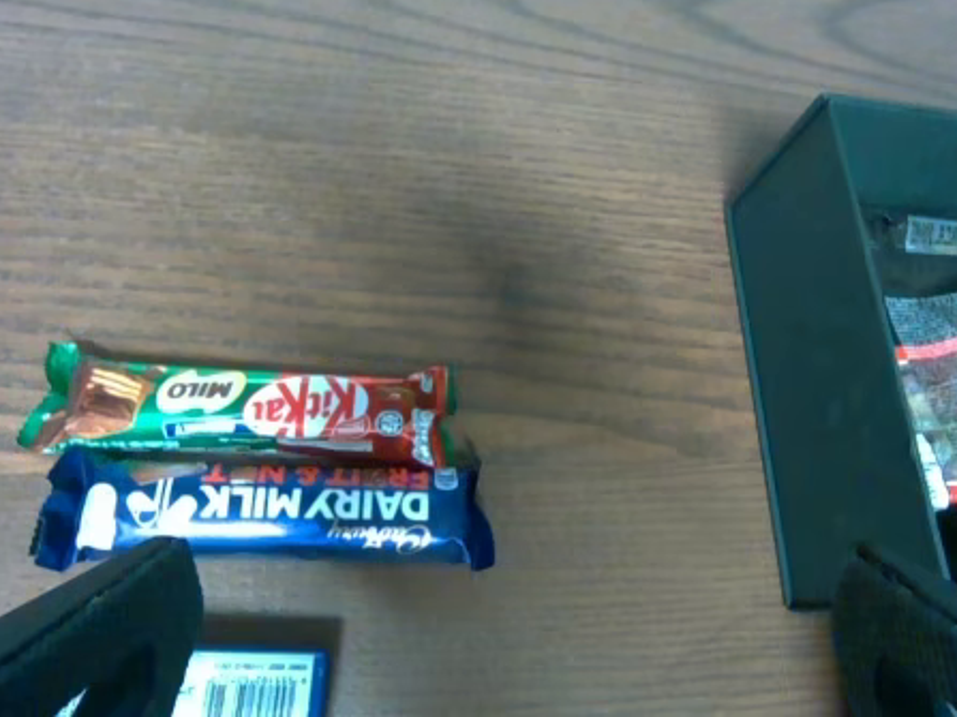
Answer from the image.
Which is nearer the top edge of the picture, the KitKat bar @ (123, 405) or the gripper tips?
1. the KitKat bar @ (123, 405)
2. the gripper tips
1
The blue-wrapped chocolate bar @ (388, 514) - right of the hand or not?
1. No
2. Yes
1
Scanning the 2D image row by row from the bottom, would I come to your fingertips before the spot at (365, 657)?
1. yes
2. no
2
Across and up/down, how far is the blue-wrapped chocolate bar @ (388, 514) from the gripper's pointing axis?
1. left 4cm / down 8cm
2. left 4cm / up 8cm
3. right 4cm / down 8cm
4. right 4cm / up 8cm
1
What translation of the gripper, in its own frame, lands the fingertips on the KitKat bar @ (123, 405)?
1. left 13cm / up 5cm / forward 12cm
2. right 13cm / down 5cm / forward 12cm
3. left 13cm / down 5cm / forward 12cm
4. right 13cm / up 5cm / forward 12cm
3
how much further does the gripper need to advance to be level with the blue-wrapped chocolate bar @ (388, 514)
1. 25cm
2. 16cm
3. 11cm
3
